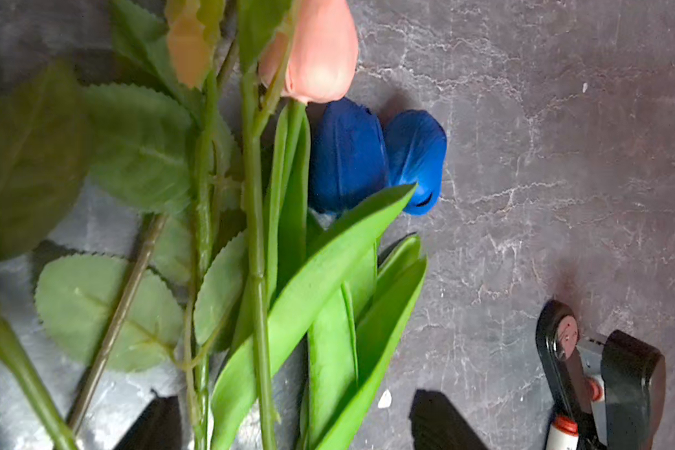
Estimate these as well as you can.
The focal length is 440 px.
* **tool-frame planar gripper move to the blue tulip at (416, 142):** Right 0.050 metres / up 0.015 metres
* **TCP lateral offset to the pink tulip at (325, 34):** Right 0.010 metres
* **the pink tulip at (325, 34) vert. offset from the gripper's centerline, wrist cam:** Up 0.059 metres
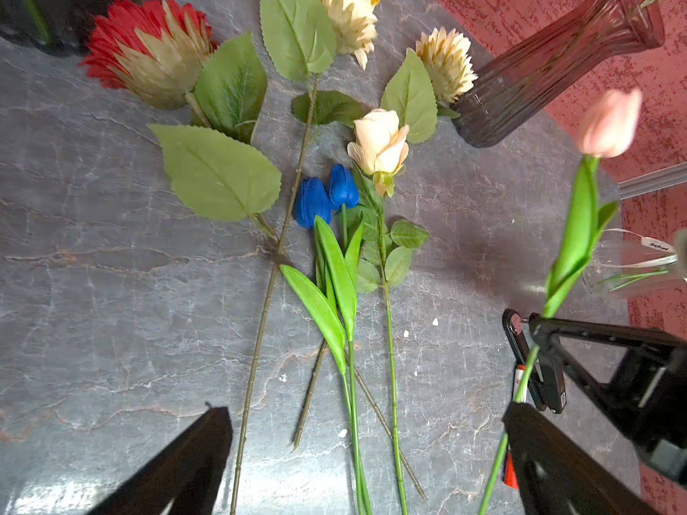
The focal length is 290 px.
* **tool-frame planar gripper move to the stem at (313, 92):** Left 0.058 metres / up 0.094 metres
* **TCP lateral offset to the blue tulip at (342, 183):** Left 0.026 metres
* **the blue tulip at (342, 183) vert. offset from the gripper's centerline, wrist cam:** Up 0.019 metres
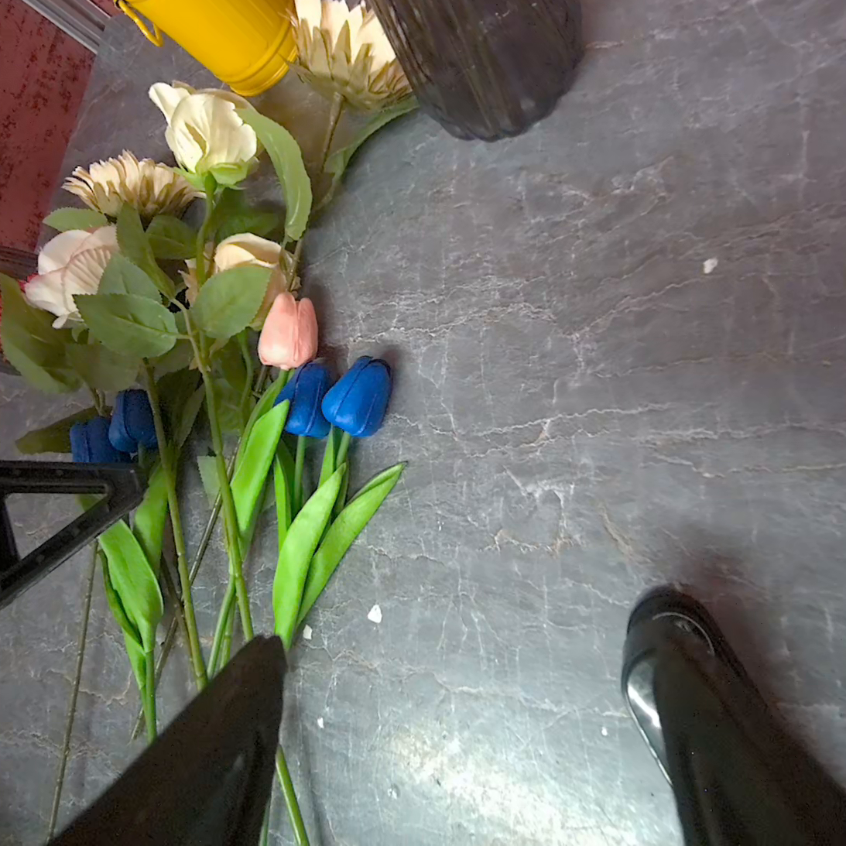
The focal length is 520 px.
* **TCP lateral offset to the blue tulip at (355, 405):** Left 0.061 metres
